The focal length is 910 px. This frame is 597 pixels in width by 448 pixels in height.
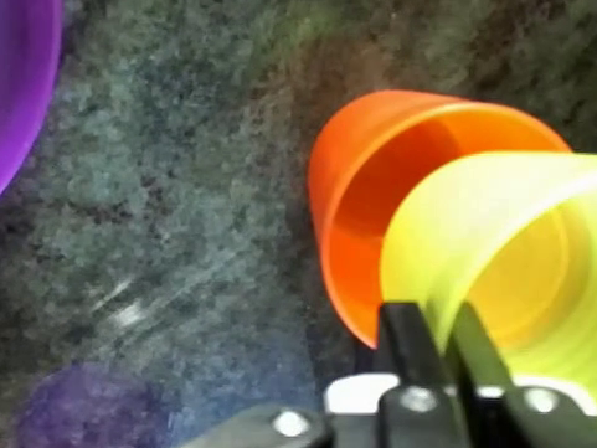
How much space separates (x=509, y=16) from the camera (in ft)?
1.06

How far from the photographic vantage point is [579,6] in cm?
32.5

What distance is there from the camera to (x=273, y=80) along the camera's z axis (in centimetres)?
31.5

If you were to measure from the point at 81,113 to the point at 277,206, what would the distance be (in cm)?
7.6

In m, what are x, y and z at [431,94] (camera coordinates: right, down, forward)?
(0.042, -0.041, 0.296)

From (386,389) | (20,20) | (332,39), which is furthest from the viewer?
(332,39)

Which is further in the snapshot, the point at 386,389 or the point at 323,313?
the point at 323,313

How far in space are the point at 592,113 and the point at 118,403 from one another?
8.11 inches

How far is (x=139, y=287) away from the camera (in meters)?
0.33

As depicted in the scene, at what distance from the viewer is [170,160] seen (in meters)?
0.32

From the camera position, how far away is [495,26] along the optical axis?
0.32m

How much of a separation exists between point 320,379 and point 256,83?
0.12 m

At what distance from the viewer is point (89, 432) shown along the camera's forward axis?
0.34 meters

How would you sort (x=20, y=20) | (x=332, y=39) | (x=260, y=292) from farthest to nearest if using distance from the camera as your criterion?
(x=260, y=292) > (x=332, y=39) > (x=20, y=20)

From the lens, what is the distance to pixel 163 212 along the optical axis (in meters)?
0.32

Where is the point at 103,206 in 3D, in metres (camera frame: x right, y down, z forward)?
(-0.069, -0.006, 0.318)

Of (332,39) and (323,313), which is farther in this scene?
(323,313)

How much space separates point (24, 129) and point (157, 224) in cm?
6.0

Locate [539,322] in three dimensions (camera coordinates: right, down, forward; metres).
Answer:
(0.063, 0.026, 0.240)

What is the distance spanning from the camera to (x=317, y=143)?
319 millimetres

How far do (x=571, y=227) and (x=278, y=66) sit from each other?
0.12m

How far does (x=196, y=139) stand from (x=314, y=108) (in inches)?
1.67
